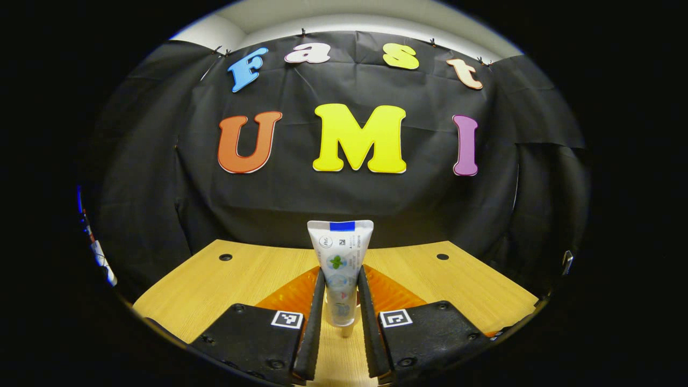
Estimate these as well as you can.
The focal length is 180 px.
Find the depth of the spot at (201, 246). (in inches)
23.3 inches.
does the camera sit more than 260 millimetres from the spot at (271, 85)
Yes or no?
Yes.
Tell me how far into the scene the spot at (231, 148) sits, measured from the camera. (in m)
0.572 metres.
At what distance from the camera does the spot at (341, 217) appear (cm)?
62.4 centimetres.
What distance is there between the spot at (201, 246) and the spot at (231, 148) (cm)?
54.8 centimetres.
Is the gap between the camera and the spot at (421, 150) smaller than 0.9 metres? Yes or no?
Yes.
